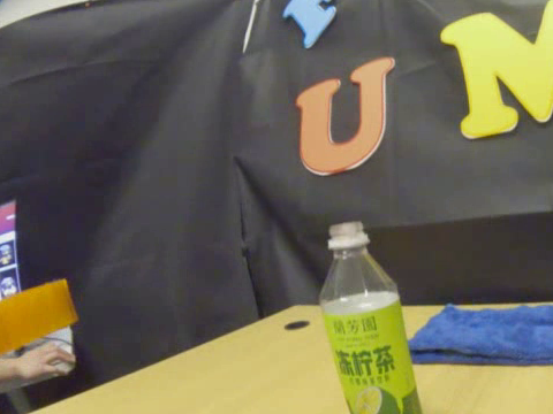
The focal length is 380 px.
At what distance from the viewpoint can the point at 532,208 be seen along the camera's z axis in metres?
0.470

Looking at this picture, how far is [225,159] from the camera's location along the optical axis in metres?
1.169

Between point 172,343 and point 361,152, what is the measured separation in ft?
2.465

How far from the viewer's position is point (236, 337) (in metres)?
0.758

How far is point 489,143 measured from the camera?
1.784ft

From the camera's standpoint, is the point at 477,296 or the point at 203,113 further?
the point at 203,113

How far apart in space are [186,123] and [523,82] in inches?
37.66

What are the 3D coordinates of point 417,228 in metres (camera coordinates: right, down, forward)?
(0.254, 0.042, 0.636)

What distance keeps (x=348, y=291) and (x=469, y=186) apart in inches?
17.14

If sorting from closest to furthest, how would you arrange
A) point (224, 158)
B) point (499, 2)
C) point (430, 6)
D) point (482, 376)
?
point (482, 376)
point (499, 2)
point (430, 6)
point (224, 158)

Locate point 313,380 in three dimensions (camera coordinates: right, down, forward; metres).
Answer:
(0.033, 0.249, 0.433)

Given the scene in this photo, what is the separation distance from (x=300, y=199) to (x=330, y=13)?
0.649 m

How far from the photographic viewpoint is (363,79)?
802 mm

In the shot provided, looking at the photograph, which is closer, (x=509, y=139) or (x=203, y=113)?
(x=509, y=139)

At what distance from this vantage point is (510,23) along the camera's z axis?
1.732ft

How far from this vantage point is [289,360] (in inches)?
20.93

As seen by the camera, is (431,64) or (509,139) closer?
(509,139)

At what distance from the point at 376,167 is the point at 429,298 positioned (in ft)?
1.034

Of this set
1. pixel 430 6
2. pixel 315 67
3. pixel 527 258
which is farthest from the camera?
pixel 315 67

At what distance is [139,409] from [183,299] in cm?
54.8

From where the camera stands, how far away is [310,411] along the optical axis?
0.349m

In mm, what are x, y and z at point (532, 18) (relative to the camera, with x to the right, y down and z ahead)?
(402, -431, 492)

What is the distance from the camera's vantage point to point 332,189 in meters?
0.819
